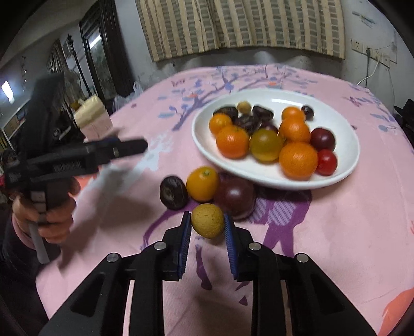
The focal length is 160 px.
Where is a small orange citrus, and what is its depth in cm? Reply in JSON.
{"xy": [203, 184], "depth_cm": 15.3}
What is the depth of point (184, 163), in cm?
22.3
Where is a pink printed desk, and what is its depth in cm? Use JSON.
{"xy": [336, 232], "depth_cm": 11.3}
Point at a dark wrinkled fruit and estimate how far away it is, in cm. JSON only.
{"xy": [173, 192], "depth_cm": 16.4}
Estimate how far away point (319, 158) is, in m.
0.144
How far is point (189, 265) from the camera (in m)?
0.132
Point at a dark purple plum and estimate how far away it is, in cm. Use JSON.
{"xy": [237, 198], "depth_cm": 13.5}
